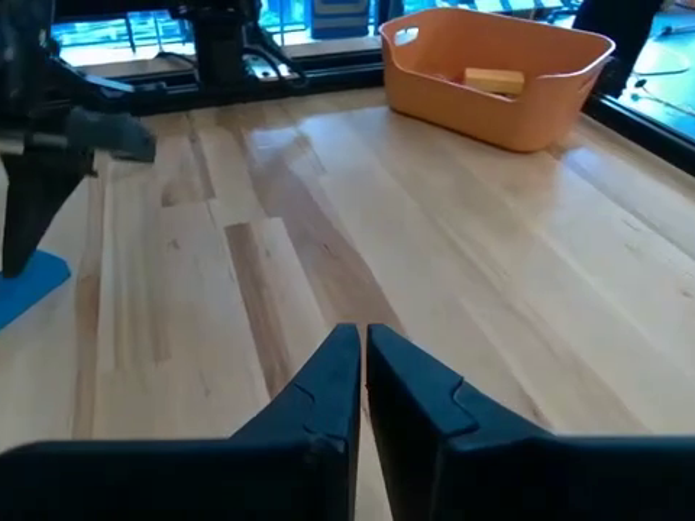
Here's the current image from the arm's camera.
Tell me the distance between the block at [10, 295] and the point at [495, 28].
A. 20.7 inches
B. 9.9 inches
A

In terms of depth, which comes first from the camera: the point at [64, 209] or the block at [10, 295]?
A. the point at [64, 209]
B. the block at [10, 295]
B

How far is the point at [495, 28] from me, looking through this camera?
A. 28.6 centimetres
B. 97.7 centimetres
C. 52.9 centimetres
C

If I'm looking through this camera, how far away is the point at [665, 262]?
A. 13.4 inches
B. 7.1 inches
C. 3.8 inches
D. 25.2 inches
A

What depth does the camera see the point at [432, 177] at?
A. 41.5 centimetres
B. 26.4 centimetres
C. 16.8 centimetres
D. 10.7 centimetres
A

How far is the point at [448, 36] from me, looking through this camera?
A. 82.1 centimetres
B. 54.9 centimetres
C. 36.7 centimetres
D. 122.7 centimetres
B

